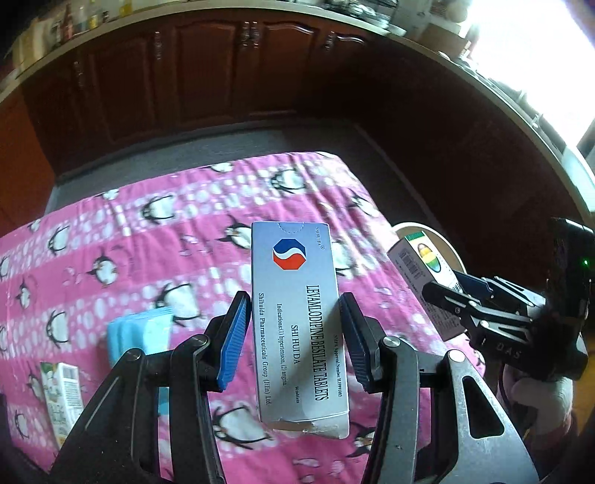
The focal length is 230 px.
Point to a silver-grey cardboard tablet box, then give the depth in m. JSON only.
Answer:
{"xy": [298, 328], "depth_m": 0.103}

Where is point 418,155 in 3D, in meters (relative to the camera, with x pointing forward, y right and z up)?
(1.063, 0.684, 0.487)

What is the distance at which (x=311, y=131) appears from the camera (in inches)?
52.45

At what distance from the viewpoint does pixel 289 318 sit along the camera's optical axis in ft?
0.345

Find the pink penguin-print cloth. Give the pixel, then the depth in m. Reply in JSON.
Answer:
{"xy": [149, 231], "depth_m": 0.253}

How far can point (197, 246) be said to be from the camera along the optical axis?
0.257m

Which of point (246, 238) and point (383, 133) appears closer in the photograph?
point (246, 238)

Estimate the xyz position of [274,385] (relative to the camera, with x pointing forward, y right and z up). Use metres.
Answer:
(0.089, -0.009, -0.063)

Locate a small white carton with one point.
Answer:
[61, 398]

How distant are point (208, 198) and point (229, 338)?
0.832ft

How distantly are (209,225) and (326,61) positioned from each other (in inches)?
48.39

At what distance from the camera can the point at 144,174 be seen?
36.87 inches

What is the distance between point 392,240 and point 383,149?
4.020ft

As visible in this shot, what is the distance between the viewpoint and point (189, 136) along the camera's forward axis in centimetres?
107.1

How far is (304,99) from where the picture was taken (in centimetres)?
116.5

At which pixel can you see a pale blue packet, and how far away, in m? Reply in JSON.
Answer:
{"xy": [140, 333], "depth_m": 0.164}

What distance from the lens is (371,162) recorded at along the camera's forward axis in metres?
1.285

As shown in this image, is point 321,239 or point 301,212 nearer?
point 321,239

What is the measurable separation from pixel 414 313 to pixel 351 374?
10.8 cm

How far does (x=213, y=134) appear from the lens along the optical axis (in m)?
1.138

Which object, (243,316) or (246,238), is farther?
(246,238)
